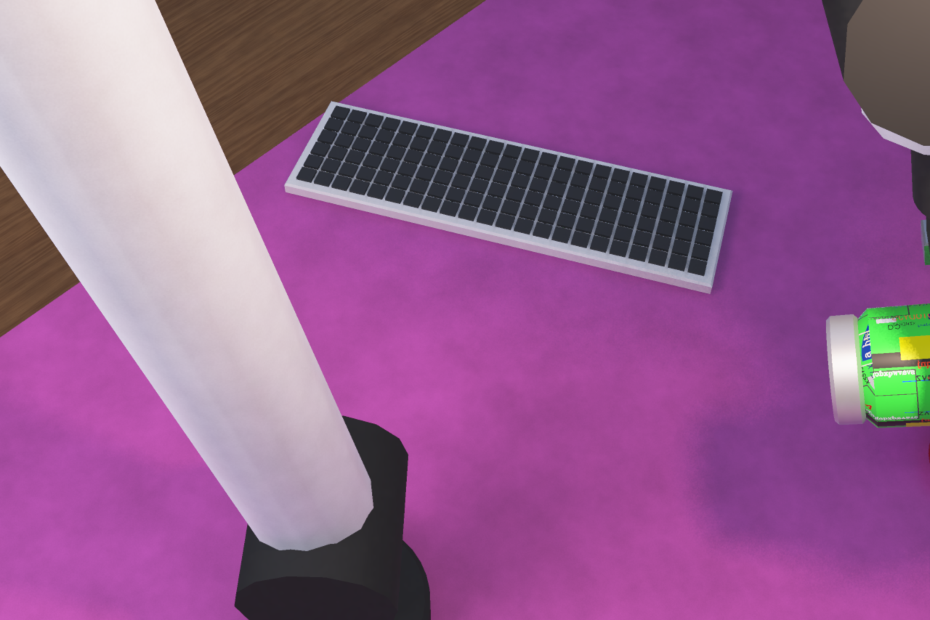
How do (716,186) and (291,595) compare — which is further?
(716,186)

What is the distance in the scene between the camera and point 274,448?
21.41 inches

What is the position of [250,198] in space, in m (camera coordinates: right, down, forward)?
(-0.218, -0.113, 1.083)

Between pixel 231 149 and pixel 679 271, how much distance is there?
1.299 meters

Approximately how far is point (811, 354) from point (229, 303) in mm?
665

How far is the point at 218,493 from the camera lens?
34.86 inches

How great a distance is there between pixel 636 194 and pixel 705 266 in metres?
0.109

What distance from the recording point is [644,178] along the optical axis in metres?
1.082

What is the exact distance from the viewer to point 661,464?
90.6cm

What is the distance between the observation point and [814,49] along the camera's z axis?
4.036ft

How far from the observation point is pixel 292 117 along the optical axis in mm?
2152

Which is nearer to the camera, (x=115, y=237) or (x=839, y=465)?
(x=115, y=237)

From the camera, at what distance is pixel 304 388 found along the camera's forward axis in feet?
1.770

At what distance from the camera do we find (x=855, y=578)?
84.7cm

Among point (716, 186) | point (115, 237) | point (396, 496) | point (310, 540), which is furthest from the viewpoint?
point (716, 186)

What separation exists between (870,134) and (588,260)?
1.205 ft

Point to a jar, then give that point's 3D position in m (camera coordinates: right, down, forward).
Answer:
(880,366), at (0.198, 0.027, 0.509)

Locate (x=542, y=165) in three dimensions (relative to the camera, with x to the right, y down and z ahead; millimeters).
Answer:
(79, -149, 1096)
